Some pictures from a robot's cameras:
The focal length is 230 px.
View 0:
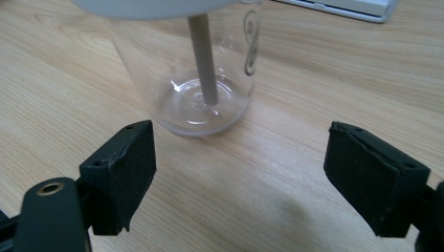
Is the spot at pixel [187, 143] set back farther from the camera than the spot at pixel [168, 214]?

Yes.

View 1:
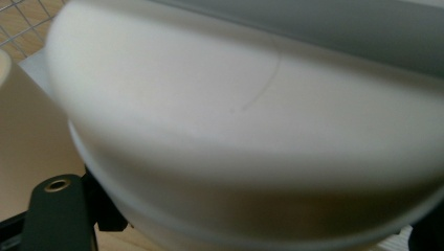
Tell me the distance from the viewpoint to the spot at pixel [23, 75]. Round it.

About 12 centimeters.

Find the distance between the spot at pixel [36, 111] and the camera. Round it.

About 13 centimeters.

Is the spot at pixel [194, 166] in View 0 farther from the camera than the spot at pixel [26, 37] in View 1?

No.

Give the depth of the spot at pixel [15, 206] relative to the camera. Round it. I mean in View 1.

About 11 centimeters.

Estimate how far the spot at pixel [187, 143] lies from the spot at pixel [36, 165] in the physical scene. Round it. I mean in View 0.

About 10 centimeters.

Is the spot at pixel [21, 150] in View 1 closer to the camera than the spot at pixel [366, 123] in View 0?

Yes.

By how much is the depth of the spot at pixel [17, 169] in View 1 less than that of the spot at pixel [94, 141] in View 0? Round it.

3 centimeters.

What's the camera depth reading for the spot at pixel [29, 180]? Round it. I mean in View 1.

About 13 centimeters.

